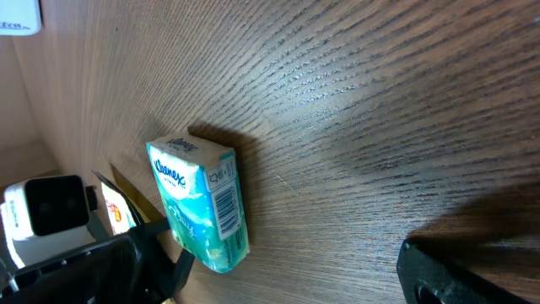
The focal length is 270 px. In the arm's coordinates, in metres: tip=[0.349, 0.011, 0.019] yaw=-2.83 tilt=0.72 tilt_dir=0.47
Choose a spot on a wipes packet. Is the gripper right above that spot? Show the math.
Wipes packet: pixel (194, 164)
Spot straight below the gripper: (316, 205)
Offset right in the image ≈ -0.051 m
Offset up in the image ≈ 0.010 m
Image right, in the arm's axes = (cos(yaw), sin(yaw)) = (cos(-2.83), sin(-2.83)) = (-0.952, -0.307)
Image up, in the arm's axes = (-sin(yaw), cos(yaw)) = (0.307, -0.952)
Move = offset right × image right + offset up × image up = -0.051 × (-0.952, -0.307) + 0.010 × (0.307, -0.952) = (0.052, 0.006) m
Target = tip + move = (0.349, 0.011) + (0.052, 0.006) = (0.401, 0.017) m
Length of the move = √(0.052² + 0.006²) = 0.052 m
Lined up (within 0.02 m)? 0.052 ≥ 0.02, so no
